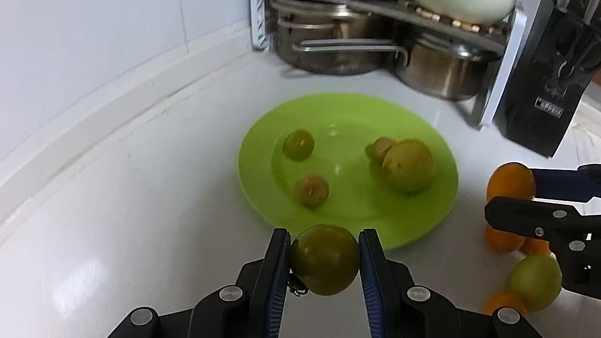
<question>The green plate seen at (x=342, y=123) won't move. To reach it, does the green fruit seen at (x=326, y=253) go up or down in the image?</question>
<answer>up</answer>
<question>Is the green fruit seen at (x=326, y=253) too wide for fingers limited to a 0.059 m opening? Write 1 for yes and 0 for no.</question>
<answer>0</answer>
<question>Does the green plate seen at (x=342, y=123) have to move farther from or closer to the camera to get to the green fruit seen at (x=326, y=253)?</question>
<answer>closer</answer>
